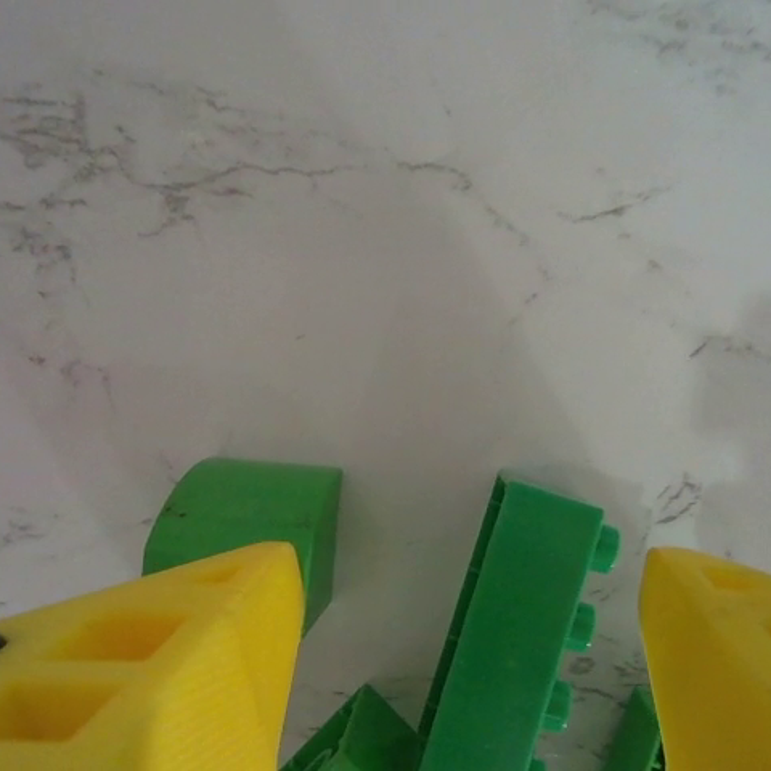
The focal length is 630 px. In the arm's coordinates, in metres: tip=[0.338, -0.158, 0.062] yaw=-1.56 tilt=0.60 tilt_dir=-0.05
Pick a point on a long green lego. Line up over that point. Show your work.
Long green lego: at (524, 635)
Going straight down, the gripper lands at: (465, 535)
Gap right in the image ≈ 0.011 m
Gap up in the image ≈ -0.015 m
Image right, in the arm's axes = (cos(yaw), sin(yaw)) = (cos(-1.56), sin(-1.56)) = (0.011, -1.000)
Image up, in the arm's axes = (-sin(yaw), cos(yaw)) = (1.000, 0.011)
Move = gap right × image right + gap up × image up = 0.011 × (0.011, -1.000) + (-0.015) × (1.000, 0.011) = (-0.015, -0.011) m
New position = tip + move = (0.338, -0.158) + (-0.015, -0.011) = (0.323, -0.169) m
Distance to move = √((-0.015)² + (-0.011)²) = 0.019 m
Already lined up (within 0.02 m)? 0.019 < 0.02, so yes
